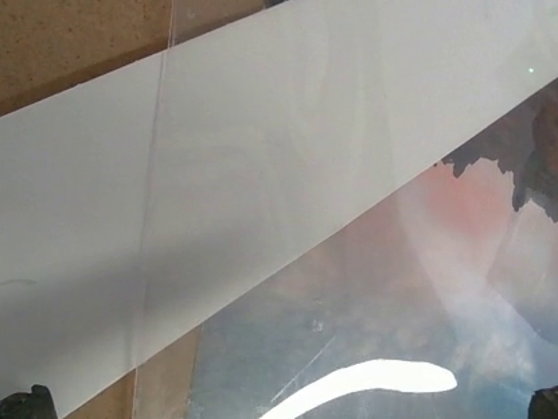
Out of the point at column 272, row 297 and the point at column 18, row 406, closest to the camera is the point at column 18, row 406.
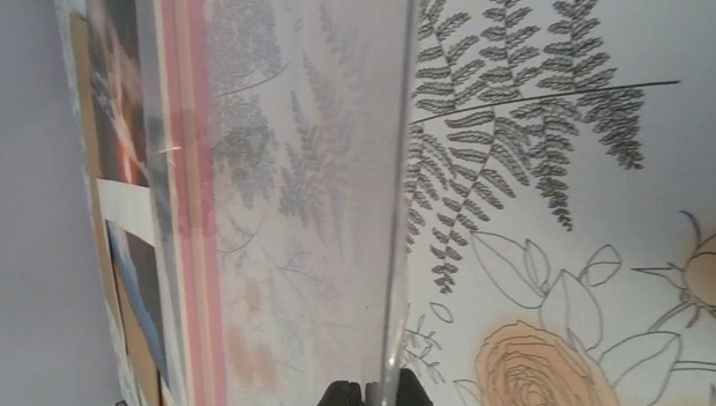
Out of the point at column 584, row 316 and the point at column 84, row 184, closest to the camera is the point at column 584, row 316.
